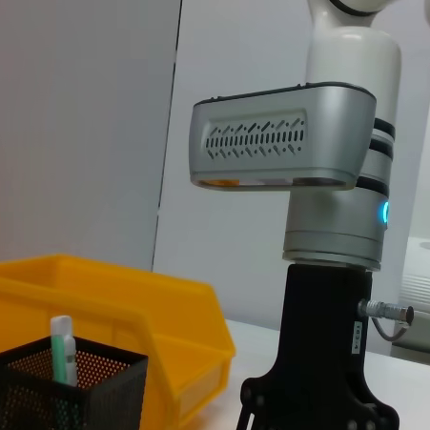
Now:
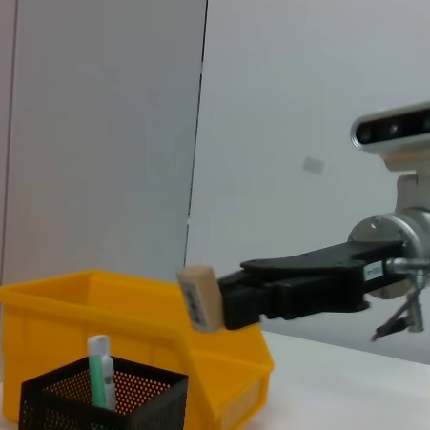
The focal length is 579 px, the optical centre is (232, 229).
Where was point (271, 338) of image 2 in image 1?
[234, 327]
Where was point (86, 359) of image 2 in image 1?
[48, 339]
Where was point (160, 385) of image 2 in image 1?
[121, 365]
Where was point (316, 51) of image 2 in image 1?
[289, 48]
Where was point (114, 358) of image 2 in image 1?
[77, 338]
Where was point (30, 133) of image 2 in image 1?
[1, 117]
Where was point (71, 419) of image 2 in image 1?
[32, 393]
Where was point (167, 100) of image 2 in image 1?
[140, 89]
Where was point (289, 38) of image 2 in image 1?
[263, 33]
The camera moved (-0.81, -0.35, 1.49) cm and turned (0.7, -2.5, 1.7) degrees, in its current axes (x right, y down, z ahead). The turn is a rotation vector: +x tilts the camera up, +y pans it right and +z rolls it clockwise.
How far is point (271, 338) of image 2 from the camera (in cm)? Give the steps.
Match in image 1: (234, 327)
Lens distortion: small
Corrected for the turn = (234, 327) rotated by (-0.7, 2.5, -1.7) degrees = (262, 334)
Shift in x = 262 - 271 = -9 px, too small to triangulate
Depth by eye: about 83.5 cm
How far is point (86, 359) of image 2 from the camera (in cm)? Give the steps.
Match in image 1: (48, 339)
Lens distortion: small
Corrected for the turn = (48, 339) rotated by (-0.7, 2.5, -1.7) degrees = (78, 350)
Shift in y = 350 - 359 = -9 px, too small to triangulate
Depth by eye: about 37.4 cm
